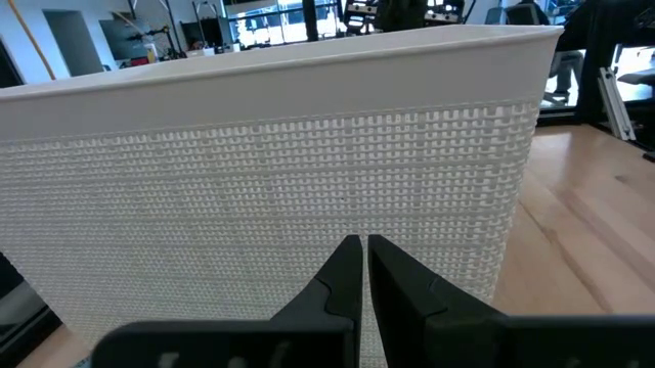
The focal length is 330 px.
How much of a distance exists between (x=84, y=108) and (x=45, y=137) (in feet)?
0.112

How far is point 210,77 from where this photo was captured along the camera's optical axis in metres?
0.150

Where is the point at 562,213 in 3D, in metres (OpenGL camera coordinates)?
(0.273, -0.031, -0.386)

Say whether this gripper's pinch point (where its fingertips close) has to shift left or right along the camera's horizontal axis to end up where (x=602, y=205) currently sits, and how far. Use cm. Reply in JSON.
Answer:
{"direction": "right", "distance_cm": 31.2}

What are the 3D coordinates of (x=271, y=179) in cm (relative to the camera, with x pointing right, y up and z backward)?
(-3.0, 0.4, -17.0)

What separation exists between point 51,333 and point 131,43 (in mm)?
4302

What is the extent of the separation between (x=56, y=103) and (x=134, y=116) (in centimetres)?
4.4

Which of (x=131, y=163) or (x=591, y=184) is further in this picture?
(x=591, y=184)

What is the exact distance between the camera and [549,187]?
445mm

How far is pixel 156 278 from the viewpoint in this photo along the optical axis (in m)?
0.215

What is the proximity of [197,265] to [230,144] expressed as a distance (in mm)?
87

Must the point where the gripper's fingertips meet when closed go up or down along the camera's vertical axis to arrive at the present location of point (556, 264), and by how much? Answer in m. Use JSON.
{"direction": "down", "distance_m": 0.055}

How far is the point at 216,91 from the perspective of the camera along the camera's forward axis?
0.153 m

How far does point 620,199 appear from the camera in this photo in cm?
39.7

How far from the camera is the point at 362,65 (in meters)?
0.138

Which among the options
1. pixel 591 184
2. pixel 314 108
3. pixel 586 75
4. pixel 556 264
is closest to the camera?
pixel 314 108

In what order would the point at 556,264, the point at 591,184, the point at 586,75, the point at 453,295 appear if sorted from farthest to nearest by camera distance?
the point at 586,75, the point at 591,184, the point at 556,264, the point at 453,295

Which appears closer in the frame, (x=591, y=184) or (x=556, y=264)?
(x=556, y=264)

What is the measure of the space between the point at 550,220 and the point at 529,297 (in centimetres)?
13.8

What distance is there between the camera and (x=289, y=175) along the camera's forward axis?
168 millimetres

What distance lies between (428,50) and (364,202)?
7.6 cm

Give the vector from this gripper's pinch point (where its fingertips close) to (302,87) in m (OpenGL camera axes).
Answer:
(-0.022, 0.063, -0.037)

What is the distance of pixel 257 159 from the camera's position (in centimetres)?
16.6

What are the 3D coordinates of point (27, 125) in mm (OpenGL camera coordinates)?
(-165, 34, -178)

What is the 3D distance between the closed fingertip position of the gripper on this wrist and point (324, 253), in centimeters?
7.9

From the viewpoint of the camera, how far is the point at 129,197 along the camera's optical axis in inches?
7.41

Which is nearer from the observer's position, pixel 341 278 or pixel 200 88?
pixel 341 278
